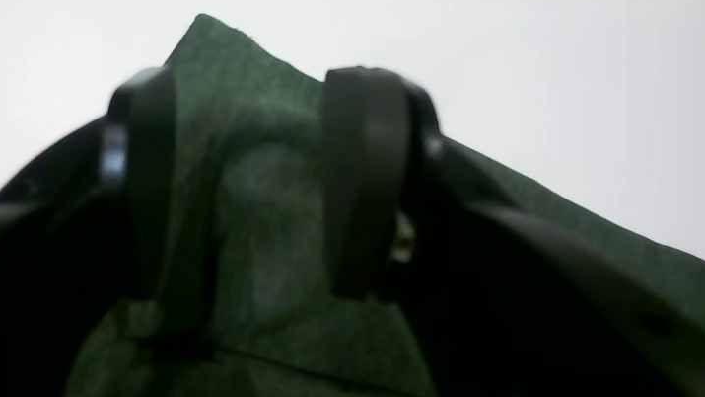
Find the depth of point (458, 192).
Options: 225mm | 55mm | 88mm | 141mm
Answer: 88mm
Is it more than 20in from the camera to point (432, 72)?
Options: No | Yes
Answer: No
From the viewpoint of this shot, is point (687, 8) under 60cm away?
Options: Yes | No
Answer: Yes
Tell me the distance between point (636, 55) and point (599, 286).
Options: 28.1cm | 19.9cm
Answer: 19.9cm
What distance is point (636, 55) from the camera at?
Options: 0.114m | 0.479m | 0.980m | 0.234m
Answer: 0.234m
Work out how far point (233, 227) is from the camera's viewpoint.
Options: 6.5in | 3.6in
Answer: 6.5in
